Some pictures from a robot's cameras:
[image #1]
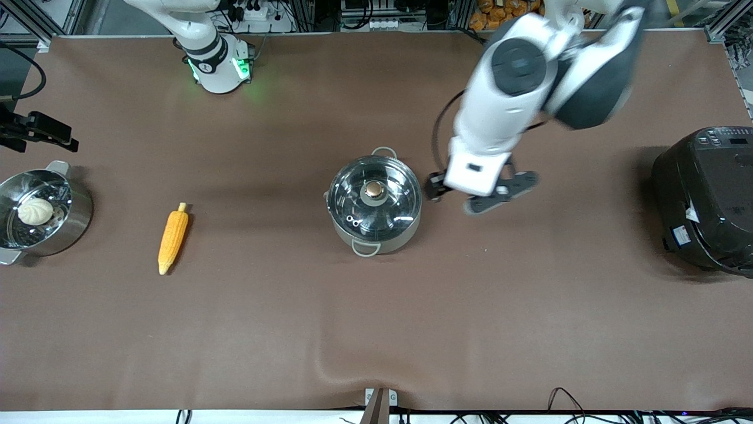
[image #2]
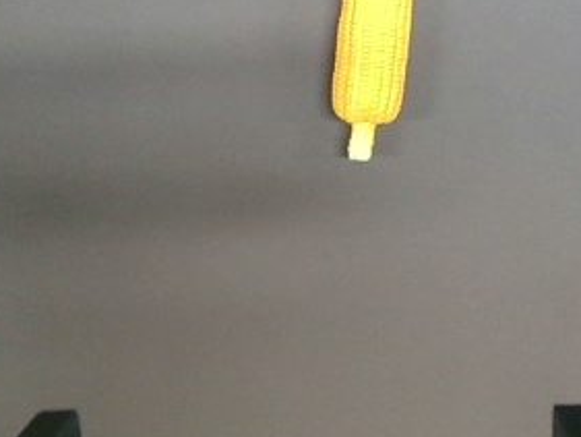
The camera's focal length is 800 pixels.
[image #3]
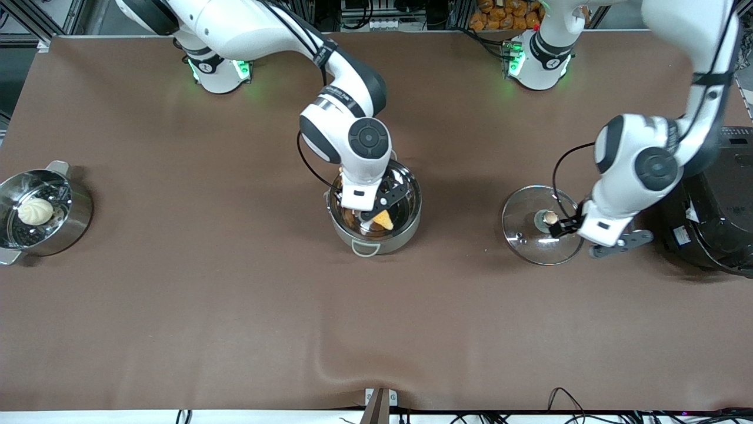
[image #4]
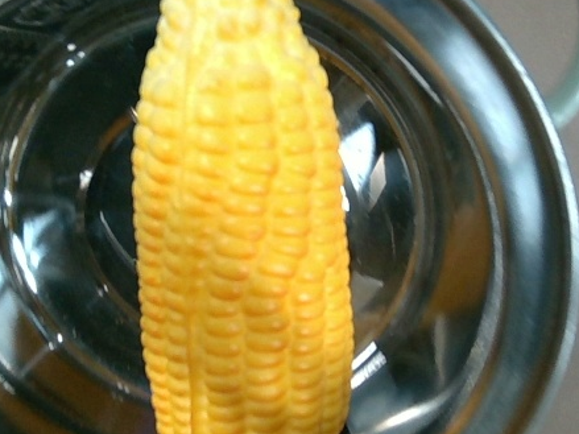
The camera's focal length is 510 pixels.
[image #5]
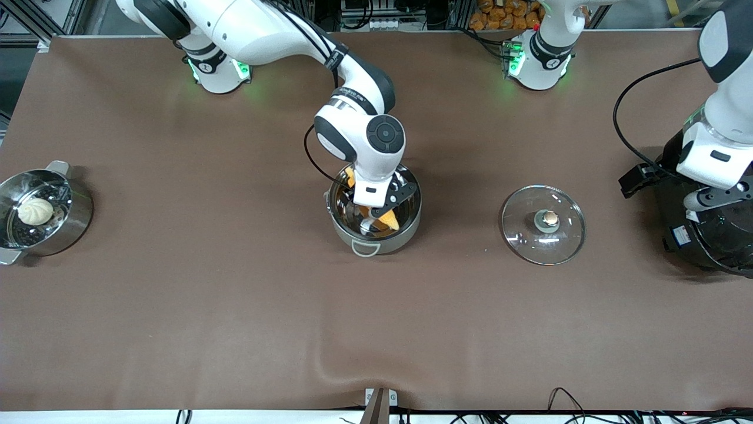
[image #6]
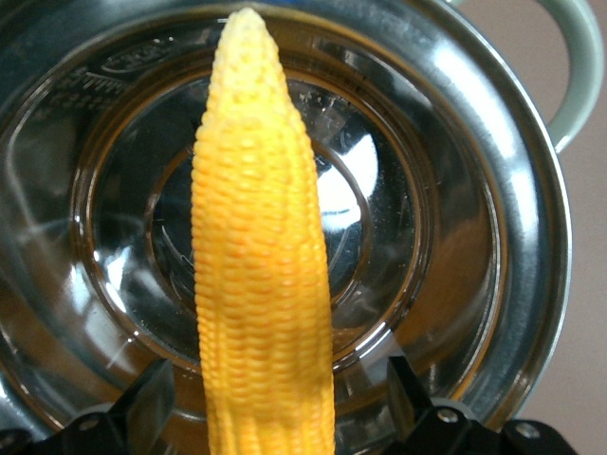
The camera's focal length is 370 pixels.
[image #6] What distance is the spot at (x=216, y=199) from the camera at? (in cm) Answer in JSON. {"answer_cm": 12.5}
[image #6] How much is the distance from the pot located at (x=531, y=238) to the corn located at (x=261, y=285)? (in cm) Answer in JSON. {"answer_cm": 9.8}
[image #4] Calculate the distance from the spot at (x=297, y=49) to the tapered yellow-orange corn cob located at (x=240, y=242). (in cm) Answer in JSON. {"answer_cm": 3.7}
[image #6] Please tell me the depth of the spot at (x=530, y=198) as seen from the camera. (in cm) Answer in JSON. {"answer_cm": 12.6}
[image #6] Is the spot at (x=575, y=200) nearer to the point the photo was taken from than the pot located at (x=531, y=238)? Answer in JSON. {"answer": false}
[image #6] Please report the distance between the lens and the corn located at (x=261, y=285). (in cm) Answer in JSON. {"answer_cm": 13.0}
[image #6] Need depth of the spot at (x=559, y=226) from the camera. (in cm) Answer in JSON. {"answer_cm": 12.4}
